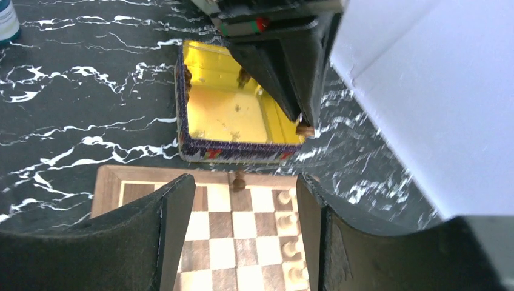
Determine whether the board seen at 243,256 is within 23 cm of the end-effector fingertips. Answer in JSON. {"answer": true}
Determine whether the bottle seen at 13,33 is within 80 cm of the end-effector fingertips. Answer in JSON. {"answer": true}
